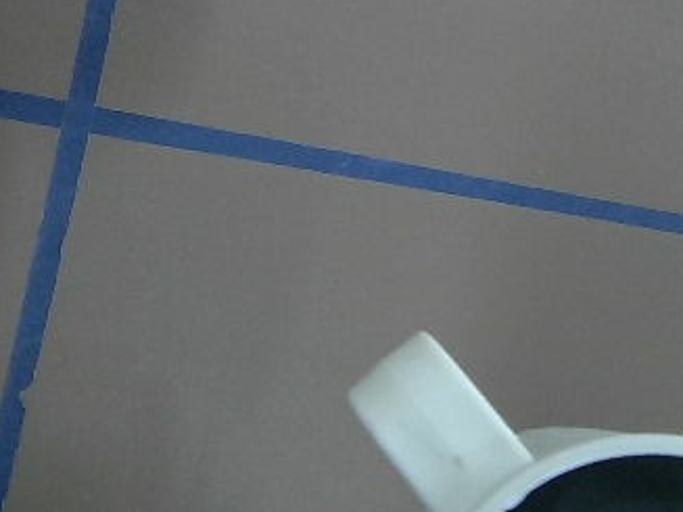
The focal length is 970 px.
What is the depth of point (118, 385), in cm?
36.6
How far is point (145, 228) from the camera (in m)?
0.362
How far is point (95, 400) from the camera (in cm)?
36.3
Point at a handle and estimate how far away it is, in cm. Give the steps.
Position in the image: (433, 425)
Endpoints: (380, 361), (488, 492)
Apparent size = sqrt((488 - 380)^2 + (492 - 361)^2) = 170 px
Actual size ≈ 3.0 cm
Depth = focal length * actual size / apparent size = 970 * 3.0 / 170 = 17.1 cm
